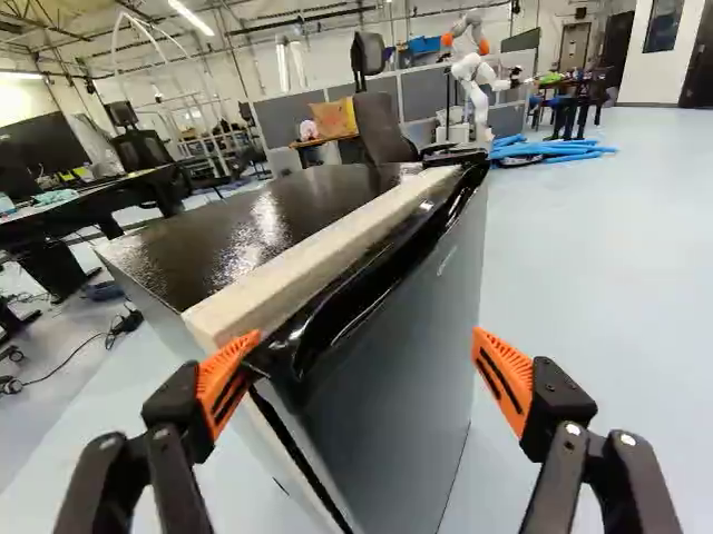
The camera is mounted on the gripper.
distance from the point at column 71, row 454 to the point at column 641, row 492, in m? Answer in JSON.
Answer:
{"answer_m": 1.66}
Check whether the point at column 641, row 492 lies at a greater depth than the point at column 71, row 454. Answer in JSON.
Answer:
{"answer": false}
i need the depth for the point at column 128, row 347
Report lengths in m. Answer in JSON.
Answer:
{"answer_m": 1.52}
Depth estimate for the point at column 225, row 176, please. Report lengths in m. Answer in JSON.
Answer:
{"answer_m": 4.85}
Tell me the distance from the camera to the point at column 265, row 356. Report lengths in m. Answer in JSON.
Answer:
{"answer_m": 0.15}
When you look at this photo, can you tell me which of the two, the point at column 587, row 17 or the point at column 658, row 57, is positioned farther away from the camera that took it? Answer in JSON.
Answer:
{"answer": "point at column 587, row 17"}
